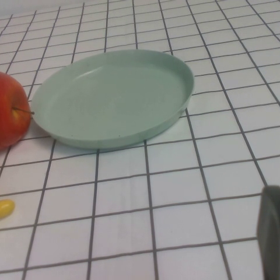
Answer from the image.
(1) Give me the difference in range between the green-blue plate at [113, 96] and the point at [196, 174], the first being farther. (in millimeters)
Solution: 111 millimeters
(2) How far back from the lens is the point at [231, 177], in millimeters?
Solution: 317 millimeters
(3) Give me the range from the camera to the point at [249, 175]. (in millimeters)
Solution: 315 millimeters
